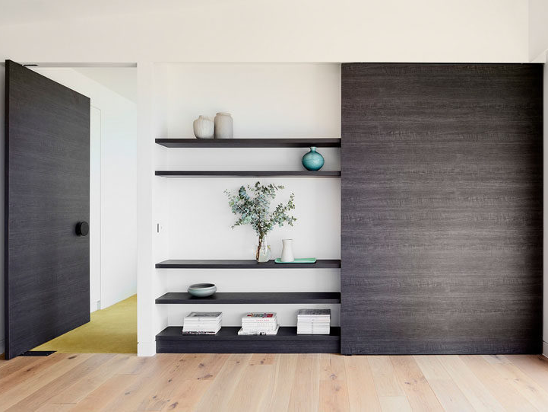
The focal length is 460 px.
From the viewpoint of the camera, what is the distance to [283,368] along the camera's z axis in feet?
10.5

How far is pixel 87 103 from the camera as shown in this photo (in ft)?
14.5

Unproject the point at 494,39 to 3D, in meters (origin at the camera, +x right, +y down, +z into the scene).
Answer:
(1.62, -1.22, 3.42)

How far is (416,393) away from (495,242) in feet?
4.46

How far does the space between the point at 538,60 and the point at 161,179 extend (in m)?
2.95

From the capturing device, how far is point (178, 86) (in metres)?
3.80

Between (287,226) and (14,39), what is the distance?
2524mm

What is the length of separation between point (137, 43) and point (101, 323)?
2.64 metres

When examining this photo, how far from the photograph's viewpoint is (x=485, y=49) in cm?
342

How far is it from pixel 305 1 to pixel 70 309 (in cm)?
326

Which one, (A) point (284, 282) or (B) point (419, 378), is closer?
(B) point (419, 378)

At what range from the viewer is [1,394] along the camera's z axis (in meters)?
2.73

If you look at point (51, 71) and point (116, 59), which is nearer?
point (116, 59)

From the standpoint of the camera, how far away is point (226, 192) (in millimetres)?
3782

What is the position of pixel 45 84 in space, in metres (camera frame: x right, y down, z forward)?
(-1.84, -0.98, 3.72)

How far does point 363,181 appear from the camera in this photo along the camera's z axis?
3.46 meters

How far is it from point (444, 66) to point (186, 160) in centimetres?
212

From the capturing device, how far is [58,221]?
390 cm

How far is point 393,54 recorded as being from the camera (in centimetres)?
344

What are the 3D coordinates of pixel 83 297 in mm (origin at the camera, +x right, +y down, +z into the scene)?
(-1800, 864, 4366)

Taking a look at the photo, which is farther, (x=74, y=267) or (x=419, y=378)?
(x=74, y=267)
